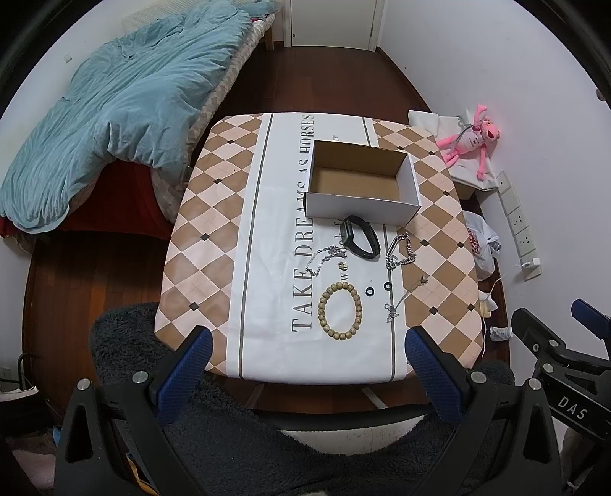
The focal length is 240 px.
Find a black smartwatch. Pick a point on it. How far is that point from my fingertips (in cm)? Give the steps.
Where the fingertips would meet: pixel (306, 320), depth ≈ 13.1 cm
Black smartwatch: pixel (346, 231), depth ≈ 35.8 cm
Forward = object depth − fingertip depth = 35.8 − 13.1 = 22.7 cm
Right of the fingertips ≈ 6.1 cm
Down from the fingertips ≈ -7.8 cm
Distance = √(forward² + right² + down²) = √(22.7² + 6.1² + (-7.8)²) = 24.8 cm
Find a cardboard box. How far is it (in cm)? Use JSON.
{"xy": [372, 183], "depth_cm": 42.3}
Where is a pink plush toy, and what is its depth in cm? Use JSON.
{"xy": [482, 133], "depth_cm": 65.2}
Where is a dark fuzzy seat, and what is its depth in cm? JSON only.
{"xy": [234, 453], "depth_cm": 21.6}
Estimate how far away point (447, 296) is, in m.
0.35
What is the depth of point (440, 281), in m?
0.36
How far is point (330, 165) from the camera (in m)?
0.43
